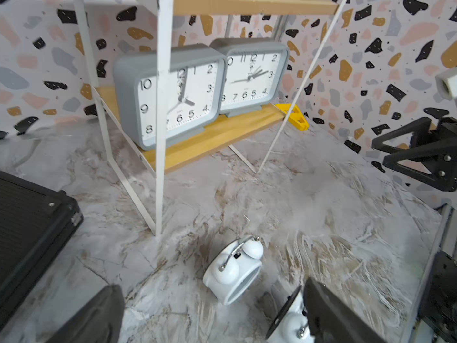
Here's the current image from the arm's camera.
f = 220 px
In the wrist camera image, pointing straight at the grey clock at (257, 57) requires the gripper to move up.
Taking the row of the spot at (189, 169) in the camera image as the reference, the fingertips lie below it.
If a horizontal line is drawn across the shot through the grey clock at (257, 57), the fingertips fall below it.
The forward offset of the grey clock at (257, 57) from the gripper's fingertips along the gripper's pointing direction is 0.32 m.
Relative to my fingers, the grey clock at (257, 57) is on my right.
